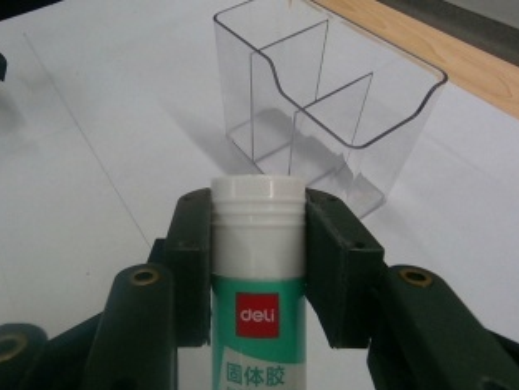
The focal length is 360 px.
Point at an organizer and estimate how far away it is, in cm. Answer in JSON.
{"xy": [309, 120], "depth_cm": 19.0}
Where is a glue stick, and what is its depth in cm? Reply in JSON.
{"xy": [257, 219], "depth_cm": 8.9}
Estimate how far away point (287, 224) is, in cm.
9.0
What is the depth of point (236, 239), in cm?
8.9
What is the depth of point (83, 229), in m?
0.26
